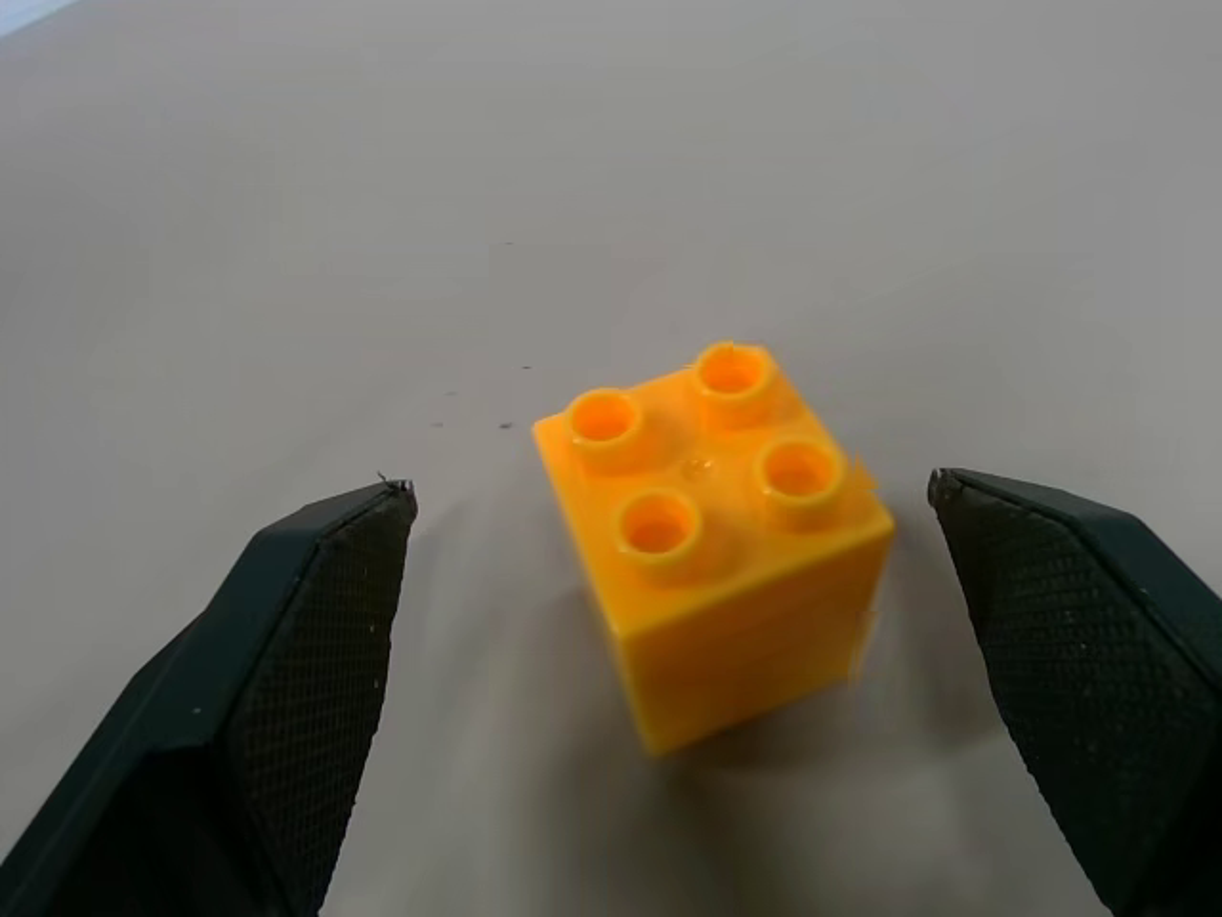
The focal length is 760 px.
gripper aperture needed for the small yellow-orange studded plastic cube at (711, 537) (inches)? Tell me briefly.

The small yellow-orange studded plastic cube at (711, 537) is approximately 1.3 inches in width.

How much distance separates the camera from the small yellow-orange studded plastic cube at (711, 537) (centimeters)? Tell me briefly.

The camera is separated from the small yellow-orange studded plastic cube at (711, 537) by 8.2 centimeters.

